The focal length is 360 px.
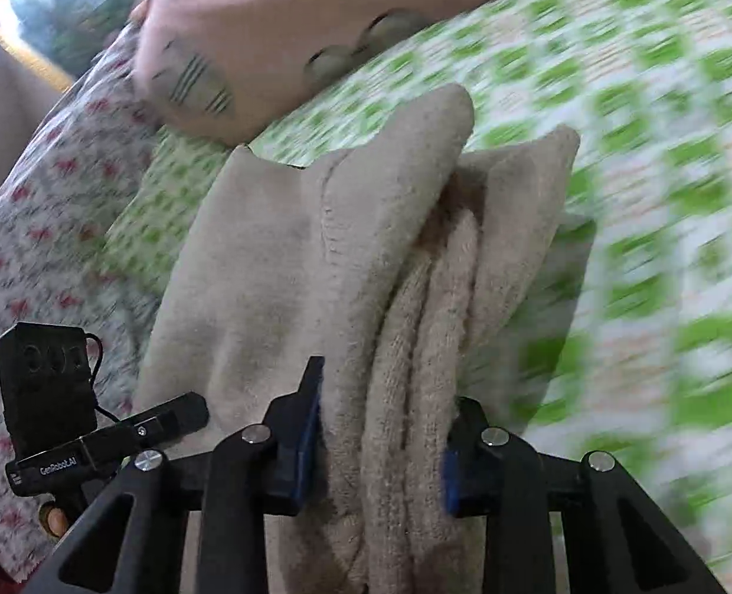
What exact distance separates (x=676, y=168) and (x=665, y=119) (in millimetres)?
31

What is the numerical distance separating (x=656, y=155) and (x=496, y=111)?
121mm

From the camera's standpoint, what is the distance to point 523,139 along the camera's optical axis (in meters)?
0.20

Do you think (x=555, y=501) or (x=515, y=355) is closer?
(x=555, y=501)

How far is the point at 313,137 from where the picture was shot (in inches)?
16.99

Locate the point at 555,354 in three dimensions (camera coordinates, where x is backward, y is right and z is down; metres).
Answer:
(-0.150, 0.087, 0.028)

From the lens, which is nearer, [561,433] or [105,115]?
[561,433]

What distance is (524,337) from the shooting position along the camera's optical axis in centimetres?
16.5

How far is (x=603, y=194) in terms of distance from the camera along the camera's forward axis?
0.16 m

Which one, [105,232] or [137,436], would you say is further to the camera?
[105,232]

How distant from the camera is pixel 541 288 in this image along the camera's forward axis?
166mm

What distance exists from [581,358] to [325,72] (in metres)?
0.45

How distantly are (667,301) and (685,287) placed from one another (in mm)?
10

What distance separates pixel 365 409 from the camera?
0.09 m

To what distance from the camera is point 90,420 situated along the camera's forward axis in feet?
0.69

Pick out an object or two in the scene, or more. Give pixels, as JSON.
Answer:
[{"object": "bedsheet", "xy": [702, 180]}, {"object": "beige knitted garment", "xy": [318, 250]}, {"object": "floral-printed cloth", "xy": [11, 250]}]

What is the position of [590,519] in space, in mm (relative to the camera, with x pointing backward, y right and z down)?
(-52, 44, 45)

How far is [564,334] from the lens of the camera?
15.0cm
